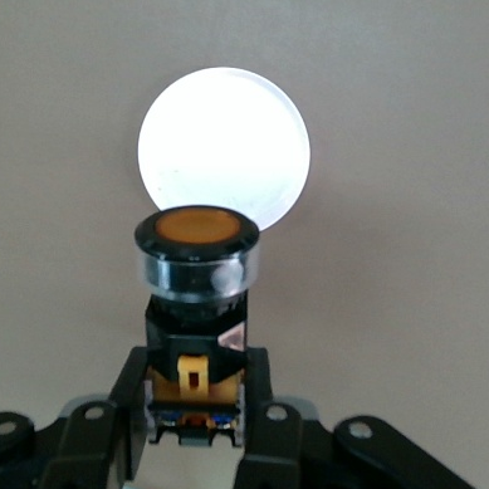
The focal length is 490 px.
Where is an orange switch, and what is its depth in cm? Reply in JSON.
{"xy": [196, 275], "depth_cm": 13.0}
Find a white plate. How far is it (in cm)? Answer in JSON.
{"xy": [224, 146], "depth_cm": 53.5}
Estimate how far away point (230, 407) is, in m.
0.141
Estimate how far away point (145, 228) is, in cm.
14.5
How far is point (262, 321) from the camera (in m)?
0.579
